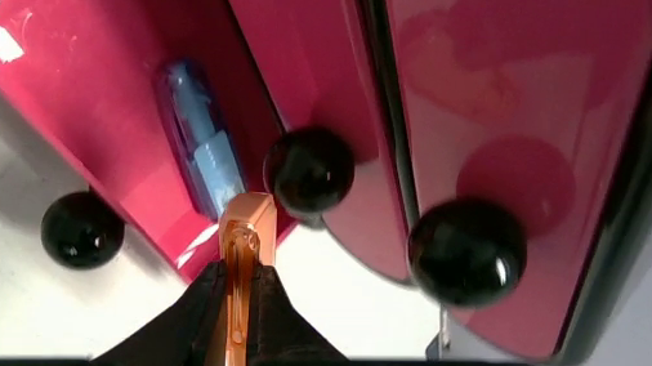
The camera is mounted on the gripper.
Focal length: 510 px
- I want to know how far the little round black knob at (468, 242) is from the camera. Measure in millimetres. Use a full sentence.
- From the viewpoint of this photo, the little round black knob at (468, 242) is 128 mm away.
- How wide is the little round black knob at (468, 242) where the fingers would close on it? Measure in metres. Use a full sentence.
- The estimated width of the little round black knob at (468, 242) is 0.029 m.
